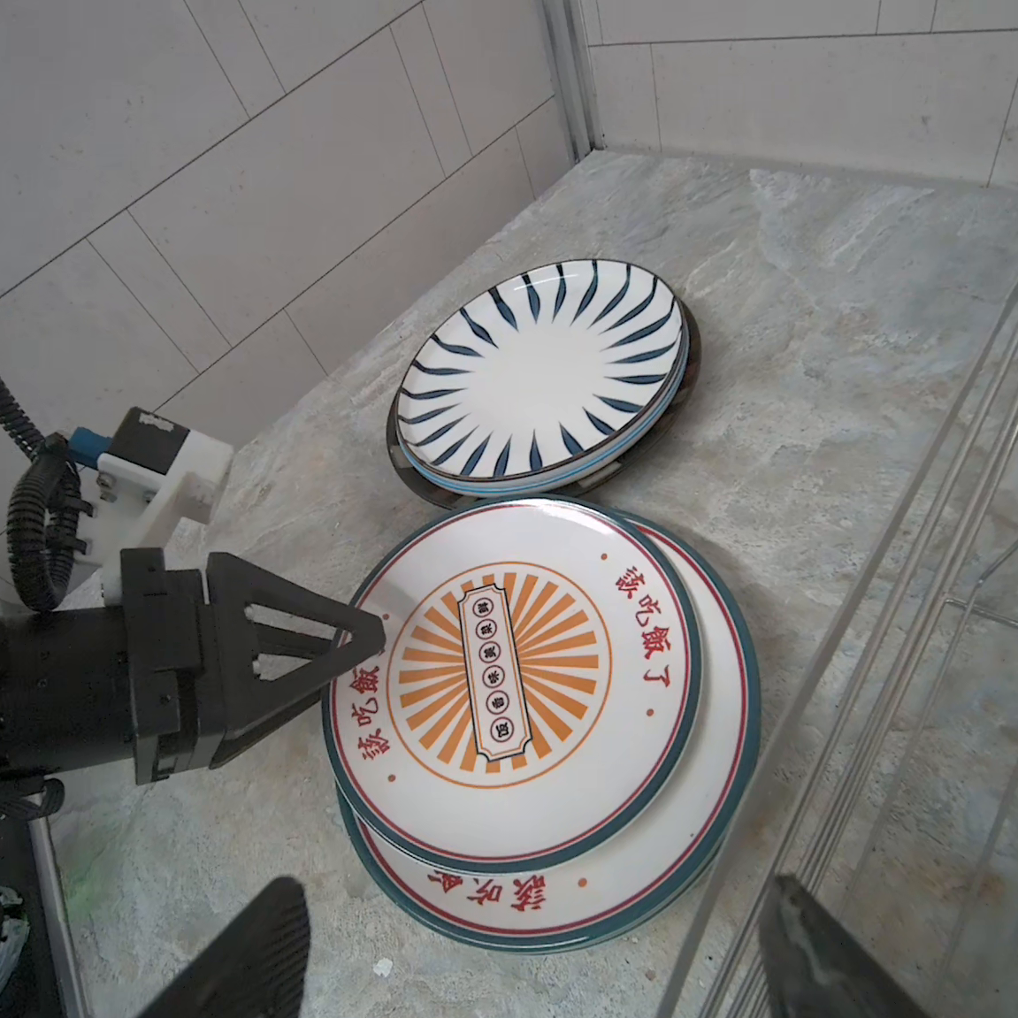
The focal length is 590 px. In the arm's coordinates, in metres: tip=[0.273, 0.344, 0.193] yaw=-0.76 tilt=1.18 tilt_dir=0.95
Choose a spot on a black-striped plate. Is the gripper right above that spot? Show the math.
Black-striped plate: pixel (540, 368)
Spot straight below the gripper: (656, 1016)
Gap right in the picture ≈ -0.020 m
Gap up in the picture ≈ 0.343 m
Picture right, in the arm's axes = (cos(yaw), sin(yaw)) = (cos(-0.76), sin(-0.76)) = (0.725, -0.689)
Picture up, in the arm's axes = (-sin(yaw), cos(yaw)) = (0.689, 0.725)
Move = gap right × picture right + gap up × picture up = -0.020 × (0.725, -0.689) + 0.343 × (0.689, 0.725) = (0.222, 0.262) m
Target = tip + move = (0.273, 0.344) + (0.222, 0.262) = (0.495, 0.606) m
Distance to move = √(0.222² + 0.262²) = 0.343 m
Lined up (within 0.02 m)? 0.343 ≥ 0.02, so no
